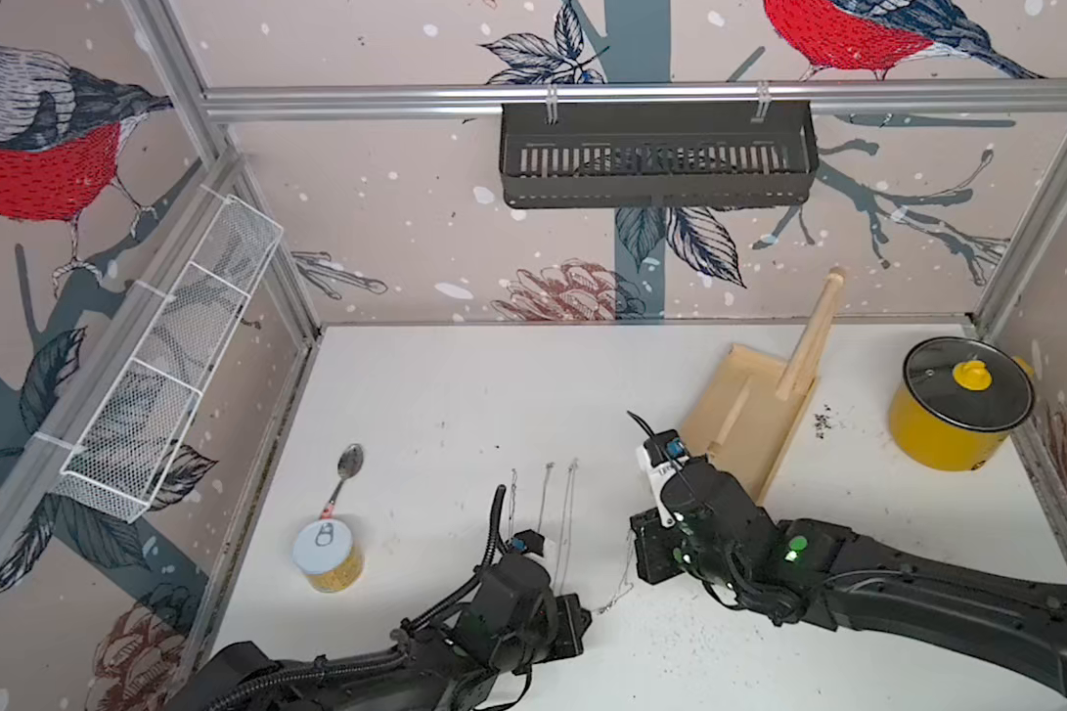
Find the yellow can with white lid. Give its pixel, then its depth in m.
(324, 551), 0.907 m
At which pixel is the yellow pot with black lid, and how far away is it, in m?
(958, 399), 0.971 m
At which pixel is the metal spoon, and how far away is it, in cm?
(350, 460), 104.0 cm
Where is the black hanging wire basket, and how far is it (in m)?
(591, 153), 0.952 m
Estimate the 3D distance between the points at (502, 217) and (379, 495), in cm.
46.3
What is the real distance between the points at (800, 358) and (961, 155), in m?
0.448
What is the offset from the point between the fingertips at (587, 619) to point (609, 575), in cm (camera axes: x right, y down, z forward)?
2.8, -4.2, 4.9
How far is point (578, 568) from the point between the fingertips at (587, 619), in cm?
8.3
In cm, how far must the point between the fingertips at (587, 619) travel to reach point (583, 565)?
8.4
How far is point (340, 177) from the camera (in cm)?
105.8
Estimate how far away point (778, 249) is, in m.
1.170
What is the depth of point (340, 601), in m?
0.908
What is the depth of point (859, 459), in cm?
105.9
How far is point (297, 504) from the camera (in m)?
1.018
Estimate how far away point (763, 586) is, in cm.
59.1
